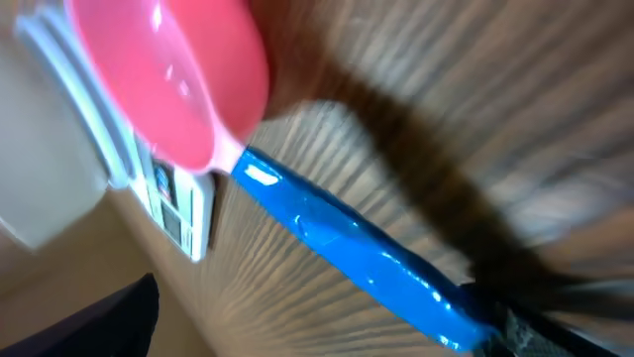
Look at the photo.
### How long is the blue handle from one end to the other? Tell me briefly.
I'd put the blue handle at 0.080 metres.

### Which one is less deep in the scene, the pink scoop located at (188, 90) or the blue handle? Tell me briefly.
The blue handle is nearer.

